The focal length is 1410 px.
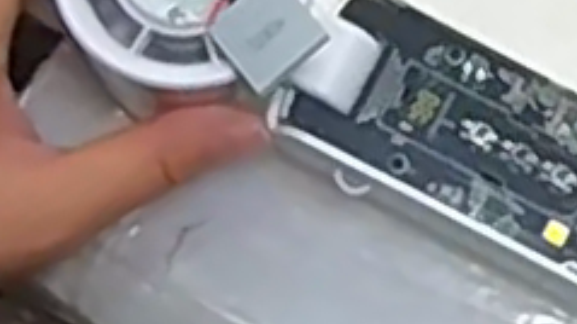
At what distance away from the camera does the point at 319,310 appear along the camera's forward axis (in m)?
0.350

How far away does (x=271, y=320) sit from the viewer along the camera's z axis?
35.0 cm

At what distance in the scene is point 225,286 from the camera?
353 millimetres

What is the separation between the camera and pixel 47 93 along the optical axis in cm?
37.1

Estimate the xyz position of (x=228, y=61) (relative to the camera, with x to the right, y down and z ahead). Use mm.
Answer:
(-13, -22, 312)

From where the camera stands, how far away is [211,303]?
13.86 inches

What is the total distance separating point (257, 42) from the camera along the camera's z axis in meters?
0.306

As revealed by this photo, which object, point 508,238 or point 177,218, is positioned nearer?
point 508,238

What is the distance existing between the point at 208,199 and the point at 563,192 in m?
0.092

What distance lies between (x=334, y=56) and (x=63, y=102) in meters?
0.080

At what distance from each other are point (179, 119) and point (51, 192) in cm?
3.3

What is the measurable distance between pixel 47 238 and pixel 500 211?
0.104m

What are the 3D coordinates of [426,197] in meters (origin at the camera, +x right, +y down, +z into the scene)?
(0.032, 0.008, 0.325)

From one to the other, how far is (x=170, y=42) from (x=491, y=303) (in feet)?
0.340

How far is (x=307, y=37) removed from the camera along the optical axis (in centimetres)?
30.5

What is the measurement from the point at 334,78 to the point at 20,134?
0.073 metres

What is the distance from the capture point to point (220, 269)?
0.354 metres

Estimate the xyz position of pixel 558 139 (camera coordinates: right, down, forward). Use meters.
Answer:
(0.064, -0.005, 0.328)

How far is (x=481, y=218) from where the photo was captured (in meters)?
0.325
